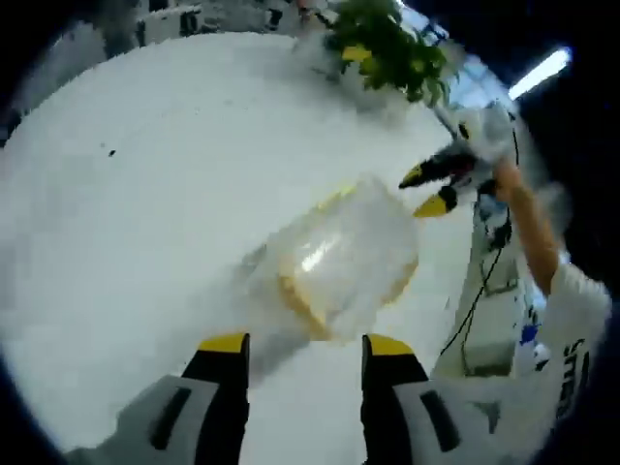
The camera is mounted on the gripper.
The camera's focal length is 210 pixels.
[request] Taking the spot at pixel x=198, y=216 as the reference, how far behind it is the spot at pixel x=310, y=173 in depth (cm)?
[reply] 9 cm
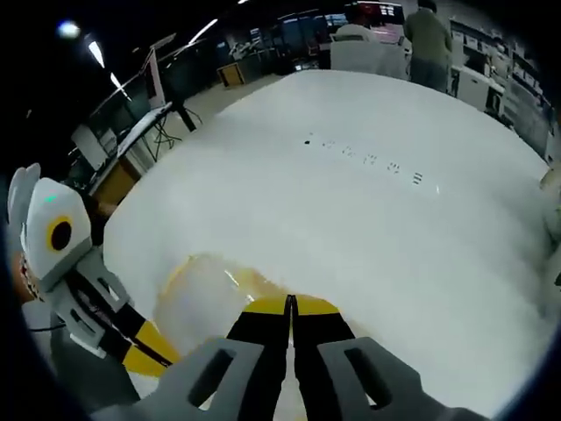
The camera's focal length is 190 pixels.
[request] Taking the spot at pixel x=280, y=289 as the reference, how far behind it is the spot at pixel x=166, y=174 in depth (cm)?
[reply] 25 cm
